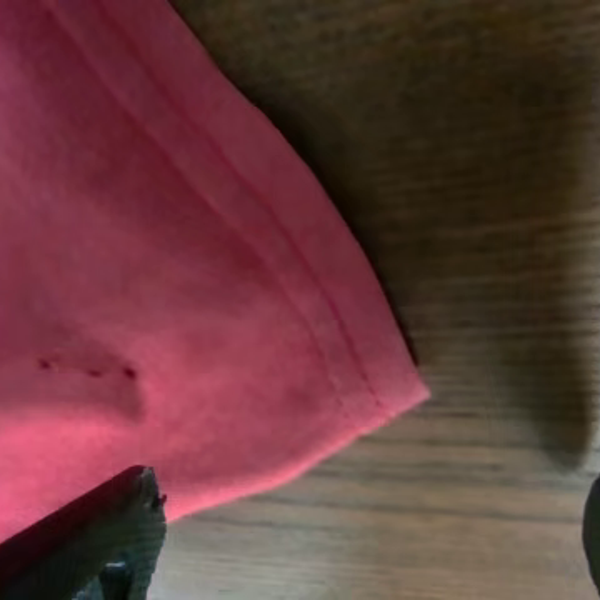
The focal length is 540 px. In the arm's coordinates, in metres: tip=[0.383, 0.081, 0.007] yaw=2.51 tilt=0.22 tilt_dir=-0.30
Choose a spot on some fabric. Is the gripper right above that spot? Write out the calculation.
Fabric: pixel (117, 310)
Where the gripper would land: (390, 433)
Gap right in the image ~ -0.049 m
Gap up in the image ~ 0.028 m
Image right, in the arm's axes = (cos(yaw), sin(yaw)) = (cos(2.51), sin(2.51)) = (-0.807, 0.590)
Image up, in the arm's axes = (-sin(yaw), cos(yaw)) = (-0.590, -0.807)
Move = gap right * image right + gap up * image up = -0.049 * (-0.807, 0.590) + 0.028 * (-0.590, -0.807) = (0.023, -0.052) m
Goal = tip + move = (0.383, 0.081) + (0.023, -0.052) = (0.406, 0.029) m
Distance to move = sqrt(0.023**2 + (-0.052)**2) = 0.057 m
Lined up (within 0.02 m)? 0.057 >= 0.02, so no
